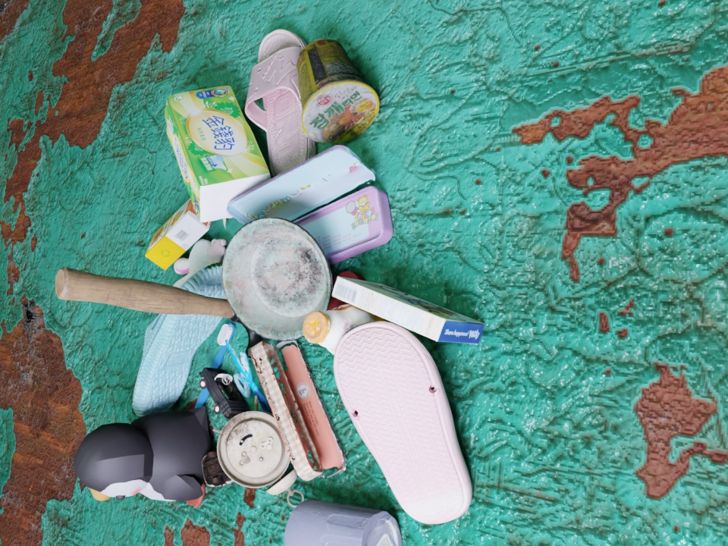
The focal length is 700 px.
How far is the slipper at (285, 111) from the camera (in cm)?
96.5
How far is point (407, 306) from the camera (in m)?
0.74
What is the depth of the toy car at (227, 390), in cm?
97.2
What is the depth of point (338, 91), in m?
0.83
